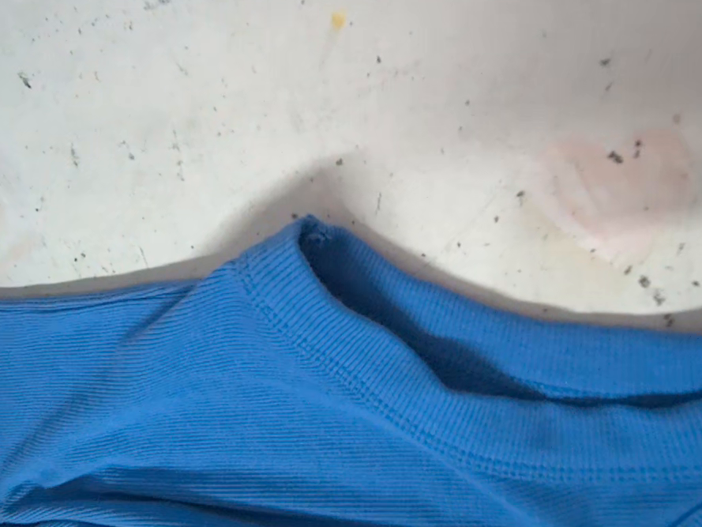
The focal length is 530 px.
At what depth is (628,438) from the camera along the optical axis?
14.1cm

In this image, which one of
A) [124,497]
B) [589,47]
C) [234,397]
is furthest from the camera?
[124,497]

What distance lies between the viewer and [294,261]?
0.492 ft

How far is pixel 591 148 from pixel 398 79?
5.5 centimetres

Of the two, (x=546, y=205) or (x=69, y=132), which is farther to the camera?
(x=69, y=132)

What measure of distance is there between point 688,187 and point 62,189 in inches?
8.40

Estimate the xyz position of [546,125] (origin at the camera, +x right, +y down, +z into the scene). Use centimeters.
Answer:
(5.2, -3.3, 13.9)

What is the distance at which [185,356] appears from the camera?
194 mm

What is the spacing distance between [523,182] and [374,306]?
0.06 m

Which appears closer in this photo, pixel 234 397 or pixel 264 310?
pixel 264 310

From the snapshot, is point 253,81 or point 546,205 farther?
point 253,81

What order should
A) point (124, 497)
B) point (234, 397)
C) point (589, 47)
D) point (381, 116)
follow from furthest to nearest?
point (124, 497) → point (234, 397) → point (381, 116) → point (589, 47)

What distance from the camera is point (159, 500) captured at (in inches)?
8.94

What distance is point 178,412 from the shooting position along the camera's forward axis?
0.704 ft

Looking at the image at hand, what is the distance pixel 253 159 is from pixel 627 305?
0.12m

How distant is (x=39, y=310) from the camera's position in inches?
9.11

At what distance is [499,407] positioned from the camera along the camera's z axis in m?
0.15

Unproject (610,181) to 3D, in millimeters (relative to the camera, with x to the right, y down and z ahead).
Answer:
(67, -19, 135)

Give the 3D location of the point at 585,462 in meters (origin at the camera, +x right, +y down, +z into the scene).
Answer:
(0.069, 0.055, 0.149)

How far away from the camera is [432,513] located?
179mm

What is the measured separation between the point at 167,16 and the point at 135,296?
0.09 meters

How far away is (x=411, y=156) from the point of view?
0.16 metres
